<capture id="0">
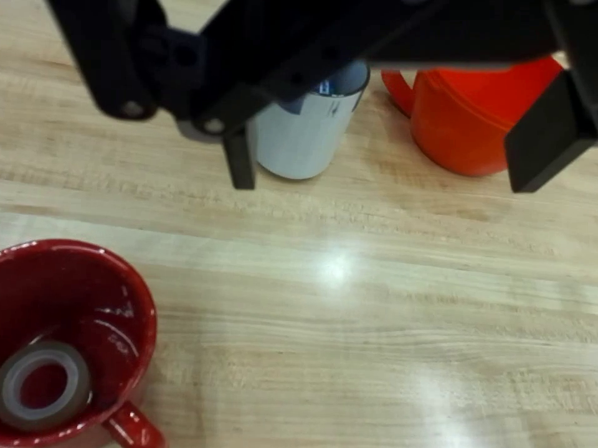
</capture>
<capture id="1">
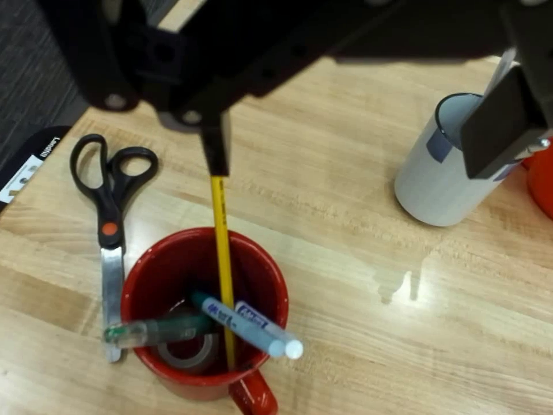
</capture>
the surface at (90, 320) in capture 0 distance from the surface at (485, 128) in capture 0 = 0.28m
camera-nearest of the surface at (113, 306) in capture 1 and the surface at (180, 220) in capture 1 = the surface at (113, 306) in capture 1
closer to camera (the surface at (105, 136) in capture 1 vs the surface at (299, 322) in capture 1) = the surface at (299, 322) in capture 1
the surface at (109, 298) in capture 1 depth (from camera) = 0.29m
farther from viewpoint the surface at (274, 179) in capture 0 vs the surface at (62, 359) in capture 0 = the surface at (274, 179) in capture 0
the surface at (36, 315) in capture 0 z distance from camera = 0.21m
